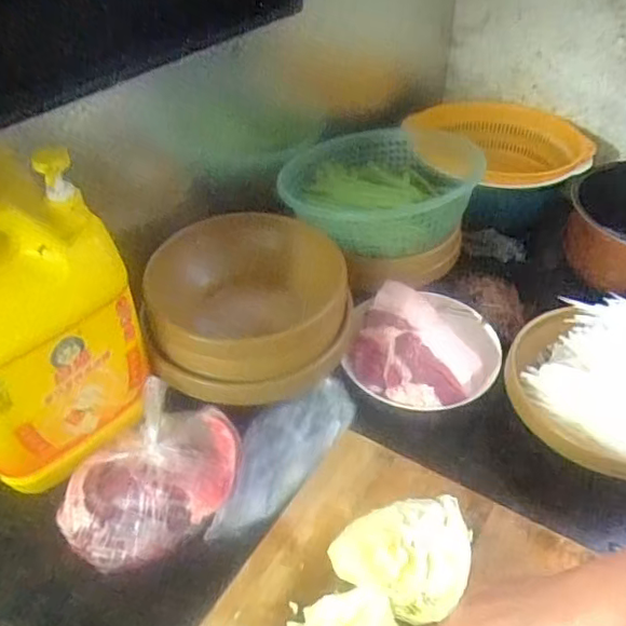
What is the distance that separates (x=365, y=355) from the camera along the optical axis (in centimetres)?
78.4

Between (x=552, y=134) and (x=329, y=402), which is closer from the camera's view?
(x=329, y=402)

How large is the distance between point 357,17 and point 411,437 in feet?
2.438

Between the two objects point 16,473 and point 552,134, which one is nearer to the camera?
point 16,473

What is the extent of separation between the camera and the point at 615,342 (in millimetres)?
710

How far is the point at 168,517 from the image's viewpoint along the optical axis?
1.980 ft

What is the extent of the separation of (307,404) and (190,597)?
237 mm

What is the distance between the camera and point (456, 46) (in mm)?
1098

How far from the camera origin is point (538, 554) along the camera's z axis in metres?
0.595

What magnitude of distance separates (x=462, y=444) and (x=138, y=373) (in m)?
0.370

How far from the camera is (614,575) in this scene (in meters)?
0.357

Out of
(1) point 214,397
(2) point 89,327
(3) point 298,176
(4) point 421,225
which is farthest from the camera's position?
(3) point 298,176

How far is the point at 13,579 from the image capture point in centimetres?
60.0

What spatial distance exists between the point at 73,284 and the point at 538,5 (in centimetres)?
83.9

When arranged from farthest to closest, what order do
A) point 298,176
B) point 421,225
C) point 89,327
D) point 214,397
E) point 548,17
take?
1. point 548,17
2. point 298,176
3. point 421,225
4. point 214,397
5. point 89,327

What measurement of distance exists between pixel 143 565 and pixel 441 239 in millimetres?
514

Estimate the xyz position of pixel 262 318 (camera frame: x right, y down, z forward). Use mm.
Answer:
(-66, 8, 823)

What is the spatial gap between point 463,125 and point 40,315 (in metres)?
0.861

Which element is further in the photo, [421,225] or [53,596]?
[421,225]

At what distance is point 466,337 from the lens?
0.767 m

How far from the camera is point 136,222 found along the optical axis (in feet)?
2.723

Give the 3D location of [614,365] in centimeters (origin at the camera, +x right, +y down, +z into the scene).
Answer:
(33.2, 5.8, 69.2)

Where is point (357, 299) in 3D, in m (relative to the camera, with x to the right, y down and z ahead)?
(0.062, -0.019, 0.870)
